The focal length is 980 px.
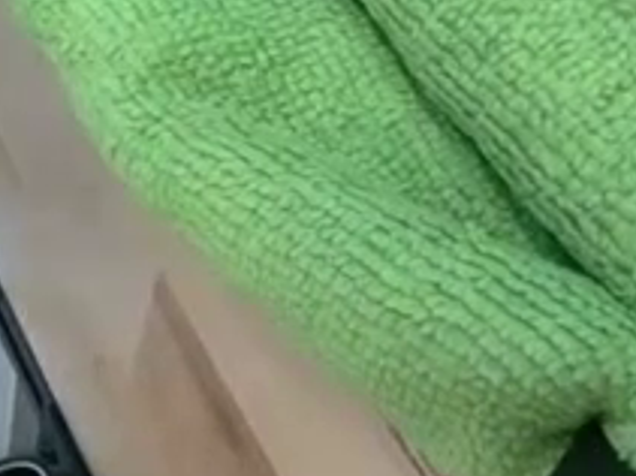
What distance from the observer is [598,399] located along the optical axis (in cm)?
9.4

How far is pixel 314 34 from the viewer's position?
5.42 inches

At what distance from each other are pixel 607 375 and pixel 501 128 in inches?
1.39

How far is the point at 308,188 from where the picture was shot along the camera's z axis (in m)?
0.123

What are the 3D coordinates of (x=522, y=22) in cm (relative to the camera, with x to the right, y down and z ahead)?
(2.4, -2.6, 11.5)

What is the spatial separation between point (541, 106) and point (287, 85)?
37 millimetres

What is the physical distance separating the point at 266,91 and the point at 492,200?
0.114ft

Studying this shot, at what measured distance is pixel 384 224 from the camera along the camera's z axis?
115mm

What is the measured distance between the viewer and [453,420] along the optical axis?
4.21 inches

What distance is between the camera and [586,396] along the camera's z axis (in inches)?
3.72

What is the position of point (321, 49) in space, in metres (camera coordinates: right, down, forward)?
(0.001, -0.025, 0.136)

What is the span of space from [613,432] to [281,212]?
0.161ft

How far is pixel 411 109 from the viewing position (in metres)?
0.129

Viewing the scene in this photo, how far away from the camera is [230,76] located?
137mm

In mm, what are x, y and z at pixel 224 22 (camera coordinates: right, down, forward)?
(-11, -29, 140)

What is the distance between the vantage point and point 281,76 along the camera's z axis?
0.136m
